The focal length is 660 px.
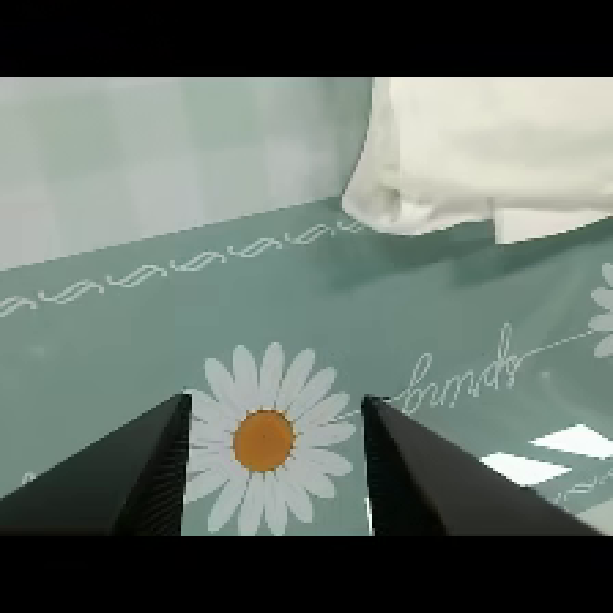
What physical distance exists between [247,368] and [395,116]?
0.566ft

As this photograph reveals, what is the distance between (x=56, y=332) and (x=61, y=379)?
2.4 cm

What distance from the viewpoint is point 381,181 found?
39.1 centimetres

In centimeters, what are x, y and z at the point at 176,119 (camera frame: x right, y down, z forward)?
(-5.7, -10.4, 34.4)

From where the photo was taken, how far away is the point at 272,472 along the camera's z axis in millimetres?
386

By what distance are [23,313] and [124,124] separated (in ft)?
0.356

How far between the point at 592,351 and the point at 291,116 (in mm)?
274

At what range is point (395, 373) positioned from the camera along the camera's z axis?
0.410 meters

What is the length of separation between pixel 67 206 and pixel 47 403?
0.333ft

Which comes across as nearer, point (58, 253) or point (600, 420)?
point (58, 253)

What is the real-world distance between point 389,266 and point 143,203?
0.498 feet

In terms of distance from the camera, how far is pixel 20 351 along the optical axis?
1.086 ft

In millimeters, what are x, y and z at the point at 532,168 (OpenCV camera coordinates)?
(158, -96, 422)

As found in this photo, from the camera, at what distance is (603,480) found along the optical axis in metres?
0.483

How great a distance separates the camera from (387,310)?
40.4cm

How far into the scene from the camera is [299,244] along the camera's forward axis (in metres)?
0.378

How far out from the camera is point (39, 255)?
12.93 inches

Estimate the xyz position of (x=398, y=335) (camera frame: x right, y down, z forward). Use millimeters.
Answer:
(70, 11, 408)

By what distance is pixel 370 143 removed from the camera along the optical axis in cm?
38.6
